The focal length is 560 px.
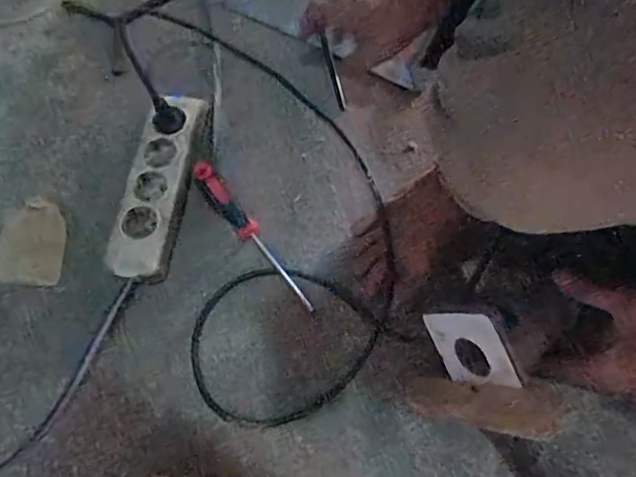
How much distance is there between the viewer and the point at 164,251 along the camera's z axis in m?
0.58

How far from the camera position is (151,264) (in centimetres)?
56.9

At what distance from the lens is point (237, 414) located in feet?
1.79

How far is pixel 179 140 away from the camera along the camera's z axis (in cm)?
62.3

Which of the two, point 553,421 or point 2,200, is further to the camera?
point 2,200

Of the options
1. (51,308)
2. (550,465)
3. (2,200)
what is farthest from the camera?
(2,200)

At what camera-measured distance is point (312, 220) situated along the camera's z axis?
0.62 metres

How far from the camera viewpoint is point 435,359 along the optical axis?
54.5 centimetres

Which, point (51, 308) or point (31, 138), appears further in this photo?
point (31, 138)

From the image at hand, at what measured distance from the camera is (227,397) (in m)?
0.56

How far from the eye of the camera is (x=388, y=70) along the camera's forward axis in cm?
66.7

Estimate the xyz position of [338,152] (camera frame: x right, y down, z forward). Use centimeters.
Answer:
(2.3, -10.1, 65.4)

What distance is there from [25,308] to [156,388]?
0.17 metres

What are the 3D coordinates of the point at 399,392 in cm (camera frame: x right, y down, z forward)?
(7.8, 14.9, 54.1)

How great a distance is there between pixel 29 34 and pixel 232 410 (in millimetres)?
563

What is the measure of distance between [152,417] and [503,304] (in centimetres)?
34.8

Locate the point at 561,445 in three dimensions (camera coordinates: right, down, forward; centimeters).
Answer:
(22.8, 19.4, 52.5)

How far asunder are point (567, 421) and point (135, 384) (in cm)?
42.0

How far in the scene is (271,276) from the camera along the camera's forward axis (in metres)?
0.60

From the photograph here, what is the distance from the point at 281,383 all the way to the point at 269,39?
43.2 centimetres

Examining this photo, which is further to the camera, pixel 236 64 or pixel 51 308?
pixel 236 64

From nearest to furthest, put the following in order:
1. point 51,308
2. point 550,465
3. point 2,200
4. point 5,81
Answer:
point 550,465 < point 51,308 < point 2,200 < point 5,81

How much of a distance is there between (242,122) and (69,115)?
0.706ft
